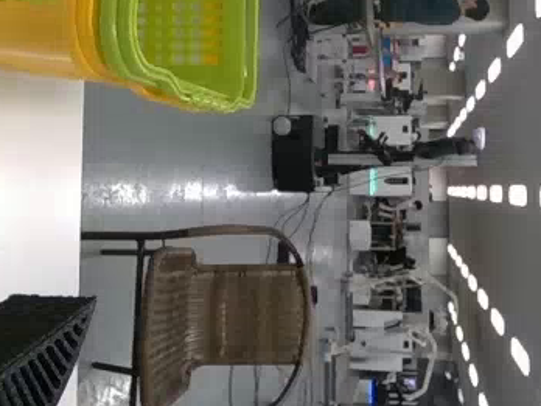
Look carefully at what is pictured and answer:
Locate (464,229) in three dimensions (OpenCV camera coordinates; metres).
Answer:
(2.715, 0.369, 8.522)

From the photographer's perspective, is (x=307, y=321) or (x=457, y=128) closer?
(x=307, y=321)

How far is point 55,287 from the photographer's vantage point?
678 mm

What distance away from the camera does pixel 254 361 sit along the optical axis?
1.968 metres

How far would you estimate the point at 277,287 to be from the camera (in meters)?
2.007

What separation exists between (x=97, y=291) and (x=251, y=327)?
22.61 inches

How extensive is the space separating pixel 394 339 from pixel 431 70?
3453mm

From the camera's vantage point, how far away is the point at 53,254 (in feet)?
2.201

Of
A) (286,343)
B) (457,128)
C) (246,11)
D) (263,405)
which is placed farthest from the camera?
(457,128)

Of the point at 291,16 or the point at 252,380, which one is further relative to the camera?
the point at 291,16

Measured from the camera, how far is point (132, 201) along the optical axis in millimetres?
2424

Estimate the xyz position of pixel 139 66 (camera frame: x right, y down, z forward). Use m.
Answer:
(-0.077, -0.081, 0.358)

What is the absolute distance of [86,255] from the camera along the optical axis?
6.898ft

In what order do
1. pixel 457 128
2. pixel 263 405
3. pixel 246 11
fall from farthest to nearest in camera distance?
pixel 457 128 > pixel 263 405 > pixel 246 11

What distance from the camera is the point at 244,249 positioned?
12.973 ft

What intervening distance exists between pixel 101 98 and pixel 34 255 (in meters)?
1.631

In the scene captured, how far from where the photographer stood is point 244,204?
12.957ft

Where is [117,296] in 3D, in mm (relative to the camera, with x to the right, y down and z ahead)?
(-551, 334, 2307)

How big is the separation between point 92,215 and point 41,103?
1.557m

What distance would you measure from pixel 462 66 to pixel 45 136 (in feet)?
25.762

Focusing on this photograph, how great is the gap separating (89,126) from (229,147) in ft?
5.090

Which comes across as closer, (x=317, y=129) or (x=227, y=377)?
(x=227, y=377)

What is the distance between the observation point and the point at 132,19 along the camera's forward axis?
1.148ft
